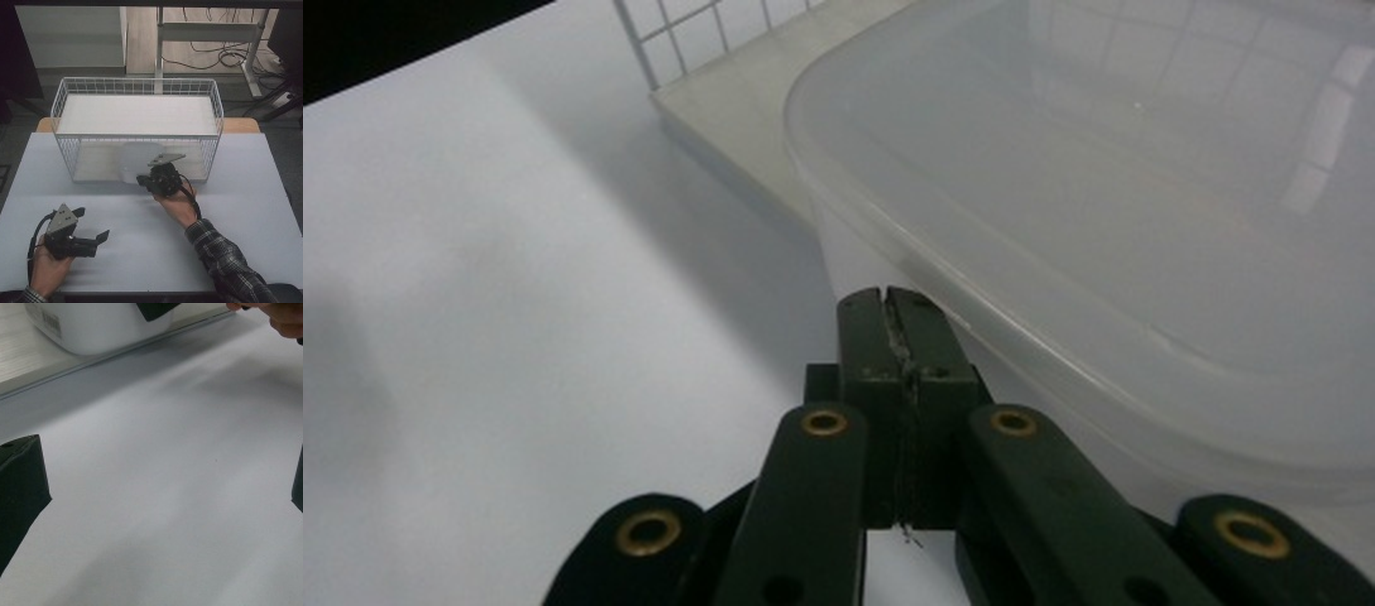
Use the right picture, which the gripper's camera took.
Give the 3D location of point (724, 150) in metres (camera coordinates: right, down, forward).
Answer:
(-0.045, -0.060, 0.215)

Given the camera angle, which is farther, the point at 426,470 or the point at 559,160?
the point at 559,160

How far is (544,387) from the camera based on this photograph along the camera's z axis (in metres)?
0.180

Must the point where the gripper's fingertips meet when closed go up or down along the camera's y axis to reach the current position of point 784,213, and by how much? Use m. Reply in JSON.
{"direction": "up", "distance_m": 0.038}

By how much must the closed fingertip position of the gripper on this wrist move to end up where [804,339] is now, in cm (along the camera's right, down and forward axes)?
(-2.0, 0.6, 6.6)

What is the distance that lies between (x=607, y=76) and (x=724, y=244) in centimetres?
14.9

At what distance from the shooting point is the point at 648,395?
6.85 inches

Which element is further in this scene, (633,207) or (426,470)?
(633,207)

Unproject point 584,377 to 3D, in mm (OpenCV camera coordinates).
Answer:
(-83, 25, 181)

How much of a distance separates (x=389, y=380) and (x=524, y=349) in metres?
0.048

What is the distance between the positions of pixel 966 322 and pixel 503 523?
0.463 feet

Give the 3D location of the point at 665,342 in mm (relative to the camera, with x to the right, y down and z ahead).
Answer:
(-58, 13, 185)

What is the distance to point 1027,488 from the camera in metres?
0.060

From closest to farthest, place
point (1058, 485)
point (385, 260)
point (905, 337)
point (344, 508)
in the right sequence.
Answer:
1. point (1058, 485)
2. point (905, 337)
3. point (344, 508)
4. point (385, 260)

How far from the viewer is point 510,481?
162 mm

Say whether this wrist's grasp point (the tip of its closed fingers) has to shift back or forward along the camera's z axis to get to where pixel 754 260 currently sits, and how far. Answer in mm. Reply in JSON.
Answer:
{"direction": "forward", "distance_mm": 89}

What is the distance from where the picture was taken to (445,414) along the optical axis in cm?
17.8

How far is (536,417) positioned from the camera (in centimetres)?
17.4

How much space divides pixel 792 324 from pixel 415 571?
12.5cm

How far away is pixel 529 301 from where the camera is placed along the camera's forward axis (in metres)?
0.204

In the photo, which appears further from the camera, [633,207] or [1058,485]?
[633,207]

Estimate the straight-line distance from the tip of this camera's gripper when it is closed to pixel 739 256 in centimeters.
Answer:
10.4

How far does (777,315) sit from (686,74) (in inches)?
5.54

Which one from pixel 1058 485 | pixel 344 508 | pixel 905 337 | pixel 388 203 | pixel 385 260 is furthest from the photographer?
pixel 388 203

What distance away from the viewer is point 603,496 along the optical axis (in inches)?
6.15

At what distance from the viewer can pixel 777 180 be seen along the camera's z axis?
0.200m

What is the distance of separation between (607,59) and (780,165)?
16.3 cm
